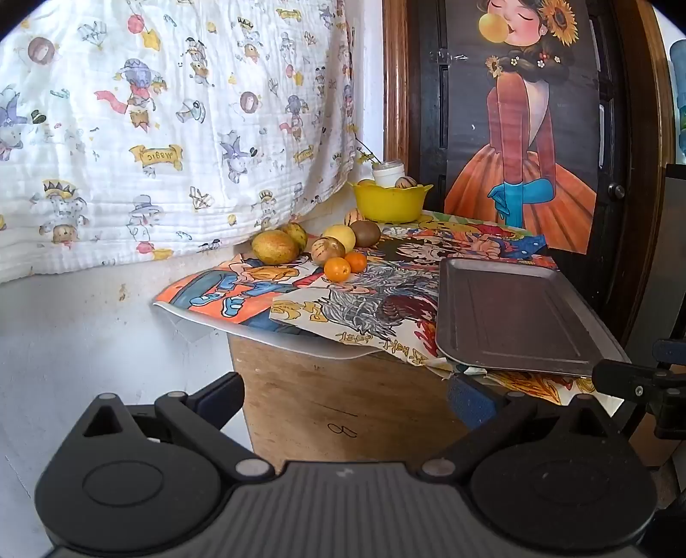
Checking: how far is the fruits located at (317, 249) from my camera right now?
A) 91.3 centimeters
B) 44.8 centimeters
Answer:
B
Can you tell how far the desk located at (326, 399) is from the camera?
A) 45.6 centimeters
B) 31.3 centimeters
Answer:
A
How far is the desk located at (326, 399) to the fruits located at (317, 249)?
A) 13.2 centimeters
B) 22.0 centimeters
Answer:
B
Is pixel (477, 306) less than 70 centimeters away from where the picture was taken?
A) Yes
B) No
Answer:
A
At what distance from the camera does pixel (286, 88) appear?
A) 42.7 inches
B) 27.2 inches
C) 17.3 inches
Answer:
C
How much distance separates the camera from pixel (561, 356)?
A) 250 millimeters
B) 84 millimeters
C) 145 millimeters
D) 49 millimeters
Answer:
A
